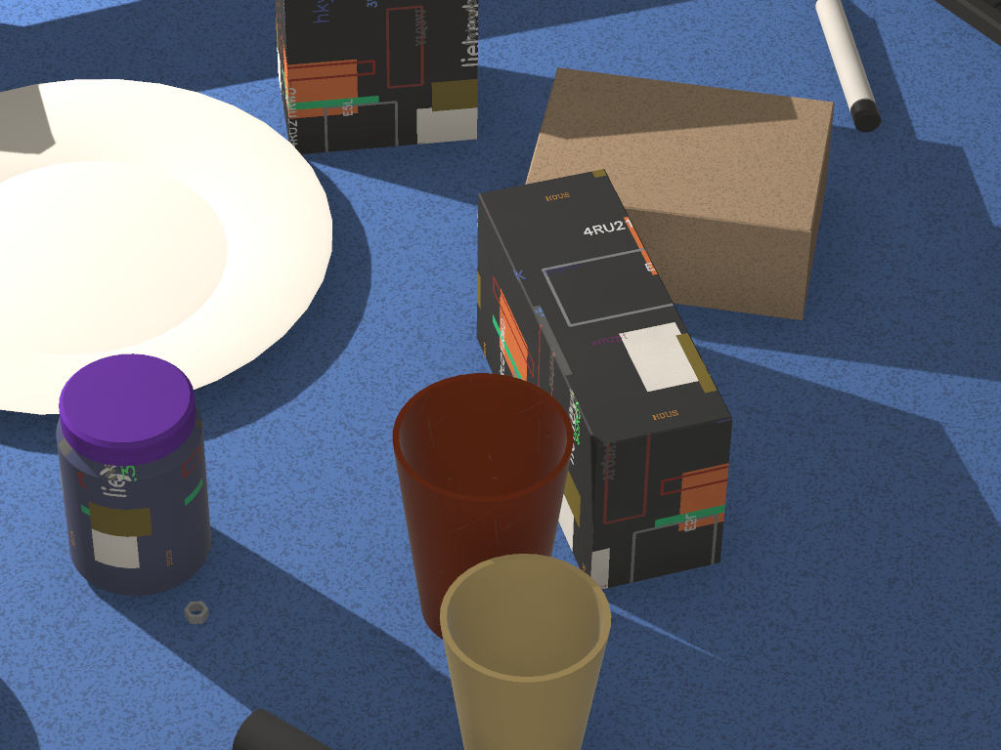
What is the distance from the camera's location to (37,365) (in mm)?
1621

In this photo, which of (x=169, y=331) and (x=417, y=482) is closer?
(x=417, y=482)

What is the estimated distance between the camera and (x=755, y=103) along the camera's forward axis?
1.69 meters

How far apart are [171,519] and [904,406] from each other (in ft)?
1.24

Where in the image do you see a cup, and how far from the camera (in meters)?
(524,639), 1.451 meters

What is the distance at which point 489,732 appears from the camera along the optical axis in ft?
4.63

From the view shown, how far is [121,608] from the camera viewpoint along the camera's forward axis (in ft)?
4.98

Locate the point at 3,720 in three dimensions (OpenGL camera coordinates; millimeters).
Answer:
(-223, -155, -1468)

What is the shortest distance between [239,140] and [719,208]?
0.27m

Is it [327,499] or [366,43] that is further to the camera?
[366,43]

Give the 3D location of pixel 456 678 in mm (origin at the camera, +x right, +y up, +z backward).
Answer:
(-19, -130, -1401)

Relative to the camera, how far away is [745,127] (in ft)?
5.50

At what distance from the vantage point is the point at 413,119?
1746 mm

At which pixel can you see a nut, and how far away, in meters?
[196, 607], 1.515 meters

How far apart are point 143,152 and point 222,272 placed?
0.10 m

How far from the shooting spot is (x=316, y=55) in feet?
5.59

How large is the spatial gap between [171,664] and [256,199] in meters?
0.31

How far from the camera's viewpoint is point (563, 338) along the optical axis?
1.51 m

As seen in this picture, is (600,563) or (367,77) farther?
(367,77)
